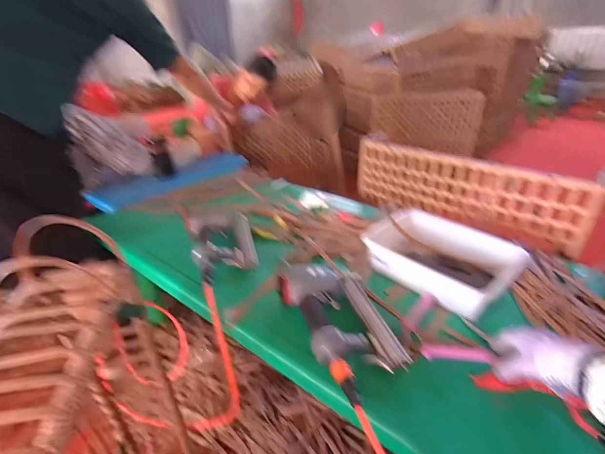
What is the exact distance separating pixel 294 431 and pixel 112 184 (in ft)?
3.50

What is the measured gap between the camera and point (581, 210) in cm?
71.8

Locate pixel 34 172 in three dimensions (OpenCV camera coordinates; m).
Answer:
(-0.579, -0.119, 0.706)

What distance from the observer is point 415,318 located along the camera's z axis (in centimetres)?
59.4

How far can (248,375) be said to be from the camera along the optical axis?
3.131 feet

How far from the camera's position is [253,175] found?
3.726ft

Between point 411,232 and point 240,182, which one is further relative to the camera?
point 240,182

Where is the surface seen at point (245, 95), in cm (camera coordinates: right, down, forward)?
(-29.0, -66.9, 166.9)

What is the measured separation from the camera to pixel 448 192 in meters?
0.94

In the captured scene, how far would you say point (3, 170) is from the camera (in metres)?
0.65

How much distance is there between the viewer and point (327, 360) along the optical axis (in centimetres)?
48.1

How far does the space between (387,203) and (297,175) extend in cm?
94.5

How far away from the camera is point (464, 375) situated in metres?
0.48

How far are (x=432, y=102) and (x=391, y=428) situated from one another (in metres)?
1.81

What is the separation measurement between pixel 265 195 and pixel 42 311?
0.71 meters

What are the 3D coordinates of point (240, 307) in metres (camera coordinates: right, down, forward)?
(-0.120, 0.156, 0.633)

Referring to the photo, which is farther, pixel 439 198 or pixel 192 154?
pixel 192 154

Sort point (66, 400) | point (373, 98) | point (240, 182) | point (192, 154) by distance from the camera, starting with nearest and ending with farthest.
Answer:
point (66, 400) → point (240, 182) → point (192, 154) → point (373, 98)

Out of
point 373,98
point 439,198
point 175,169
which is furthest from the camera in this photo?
point 373,98

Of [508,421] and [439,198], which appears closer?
[508,421]

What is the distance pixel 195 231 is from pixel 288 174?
1.11 metres

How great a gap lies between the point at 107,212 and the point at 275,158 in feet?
3.09

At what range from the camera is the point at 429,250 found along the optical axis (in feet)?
2.53
